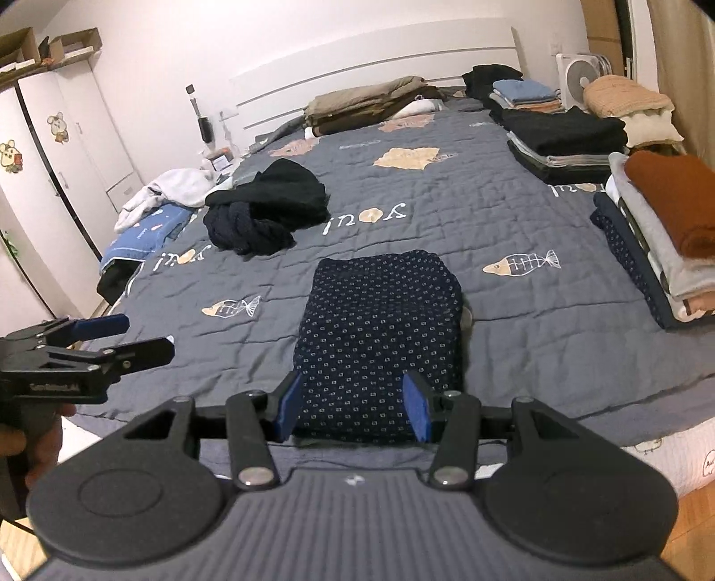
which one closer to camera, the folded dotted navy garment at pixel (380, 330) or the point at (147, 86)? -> The folded dotted navy garment at pixel (380, 330).
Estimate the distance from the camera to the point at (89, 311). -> About 165.5 cm.
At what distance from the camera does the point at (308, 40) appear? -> About 144.3 cm.
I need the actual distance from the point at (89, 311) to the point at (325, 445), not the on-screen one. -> About 211.3 cm.
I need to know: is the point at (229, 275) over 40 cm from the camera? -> Yes.
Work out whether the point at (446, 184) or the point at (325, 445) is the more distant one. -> The point at (446, 184).
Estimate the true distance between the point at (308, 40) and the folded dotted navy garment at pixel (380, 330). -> About 185.9 cm.
